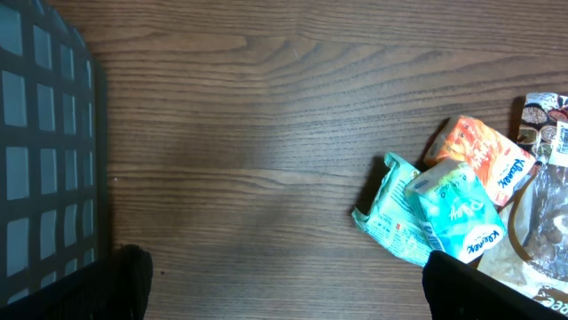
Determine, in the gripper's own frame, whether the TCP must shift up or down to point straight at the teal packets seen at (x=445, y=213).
down
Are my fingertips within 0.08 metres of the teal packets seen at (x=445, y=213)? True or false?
false
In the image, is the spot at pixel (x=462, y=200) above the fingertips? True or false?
true
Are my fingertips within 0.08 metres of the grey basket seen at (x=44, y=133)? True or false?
false
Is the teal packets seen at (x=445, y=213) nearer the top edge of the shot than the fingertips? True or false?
true
